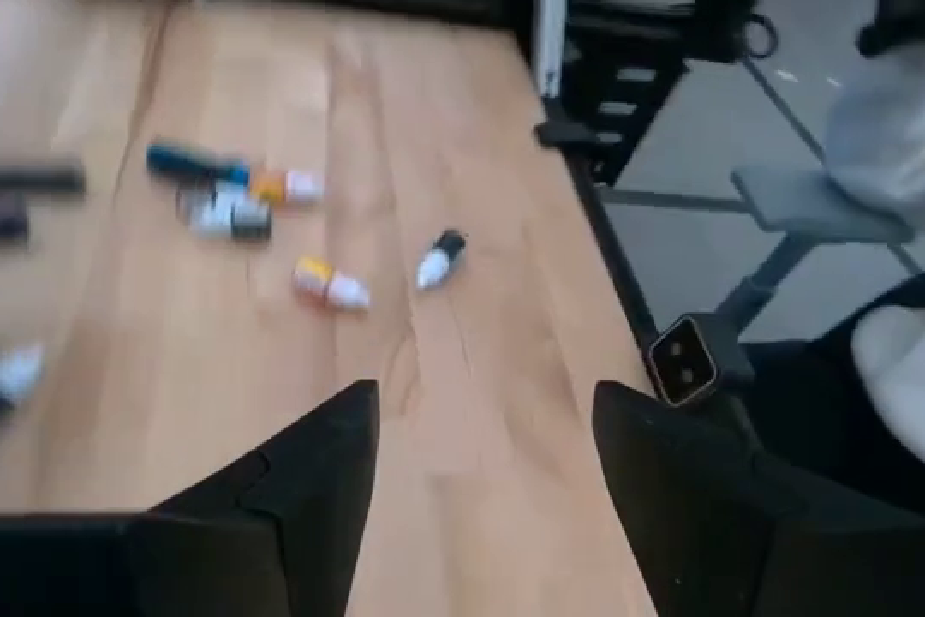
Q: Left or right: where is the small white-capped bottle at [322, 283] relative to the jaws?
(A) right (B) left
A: B
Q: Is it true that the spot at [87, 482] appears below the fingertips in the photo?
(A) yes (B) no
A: A
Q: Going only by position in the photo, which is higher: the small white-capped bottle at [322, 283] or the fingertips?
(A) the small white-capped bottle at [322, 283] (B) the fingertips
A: A
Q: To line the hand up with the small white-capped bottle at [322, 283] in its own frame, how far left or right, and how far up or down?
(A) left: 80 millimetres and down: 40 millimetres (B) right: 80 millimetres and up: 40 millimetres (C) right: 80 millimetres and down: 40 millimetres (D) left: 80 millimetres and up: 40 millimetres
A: A
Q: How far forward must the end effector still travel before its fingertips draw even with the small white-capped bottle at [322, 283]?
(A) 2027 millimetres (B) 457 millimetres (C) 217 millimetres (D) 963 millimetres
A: C
